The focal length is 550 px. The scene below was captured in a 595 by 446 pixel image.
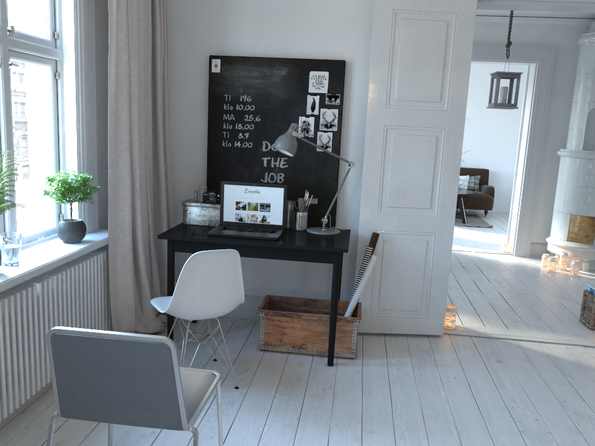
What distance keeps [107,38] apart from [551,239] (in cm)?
532

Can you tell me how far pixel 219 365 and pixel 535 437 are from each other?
69.9 inches

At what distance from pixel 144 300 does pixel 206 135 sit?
126 centimetres

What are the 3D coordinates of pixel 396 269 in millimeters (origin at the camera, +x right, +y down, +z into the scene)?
(698, 327, 3865)

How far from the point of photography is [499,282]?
5.55 m

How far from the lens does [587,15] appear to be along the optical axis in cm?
611

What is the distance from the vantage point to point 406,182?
3.76 meters

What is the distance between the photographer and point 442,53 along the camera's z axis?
3619 mm

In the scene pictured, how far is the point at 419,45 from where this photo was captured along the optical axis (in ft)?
11.8

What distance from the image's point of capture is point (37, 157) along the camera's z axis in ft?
9.92

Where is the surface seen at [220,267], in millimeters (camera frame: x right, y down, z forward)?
(-396, 230, 2828)

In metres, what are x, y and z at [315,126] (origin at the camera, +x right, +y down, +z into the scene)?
(0.13, -0.67, 3.84)

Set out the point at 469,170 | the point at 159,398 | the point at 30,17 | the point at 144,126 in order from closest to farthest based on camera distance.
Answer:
the point at 159,398 → the point at 30,17 → the point at 144,126 → the point at 469,170

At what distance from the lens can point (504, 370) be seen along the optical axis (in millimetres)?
3467

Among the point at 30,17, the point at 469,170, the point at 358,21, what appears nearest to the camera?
the point at 30,17

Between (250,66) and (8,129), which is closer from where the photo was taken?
(8,129)

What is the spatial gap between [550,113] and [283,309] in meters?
4.54

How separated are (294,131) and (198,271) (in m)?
1.15

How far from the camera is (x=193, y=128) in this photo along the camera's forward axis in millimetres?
4000

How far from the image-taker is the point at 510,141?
10446 millimetres

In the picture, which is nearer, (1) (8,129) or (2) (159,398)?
(2) (159,398)

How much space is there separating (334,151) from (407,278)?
3.38 ft

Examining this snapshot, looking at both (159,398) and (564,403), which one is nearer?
(159,398)
